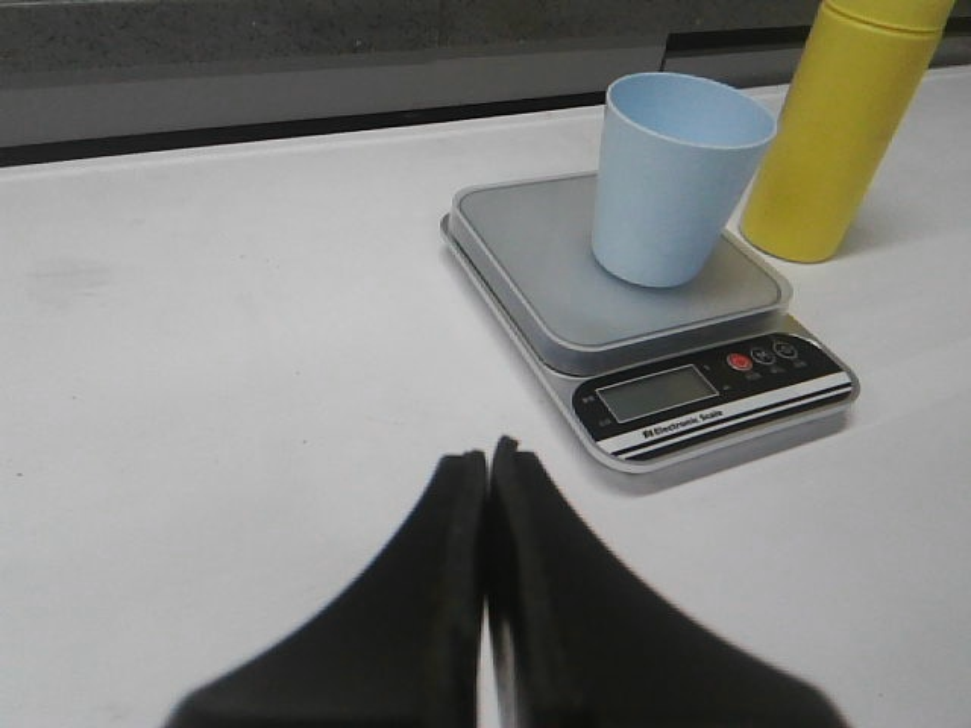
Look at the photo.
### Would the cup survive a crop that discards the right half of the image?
no

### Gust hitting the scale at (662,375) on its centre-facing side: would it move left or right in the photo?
right

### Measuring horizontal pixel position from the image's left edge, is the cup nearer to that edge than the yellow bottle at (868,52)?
yes

